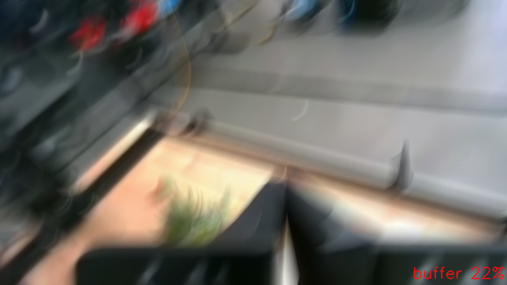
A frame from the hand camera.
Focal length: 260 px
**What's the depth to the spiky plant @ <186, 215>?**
roughly 0.47 m

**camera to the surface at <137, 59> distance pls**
roughly 3.72 m

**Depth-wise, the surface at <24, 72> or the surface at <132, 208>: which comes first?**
the surface at <132, 208>

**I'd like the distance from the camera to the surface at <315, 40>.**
roughly 3.04 m

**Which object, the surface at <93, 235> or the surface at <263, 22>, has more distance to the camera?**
the surface at <263, 22>

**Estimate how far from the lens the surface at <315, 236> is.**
roughly 0.06 m

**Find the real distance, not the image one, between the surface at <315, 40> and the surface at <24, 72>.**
roughly 3.39 m

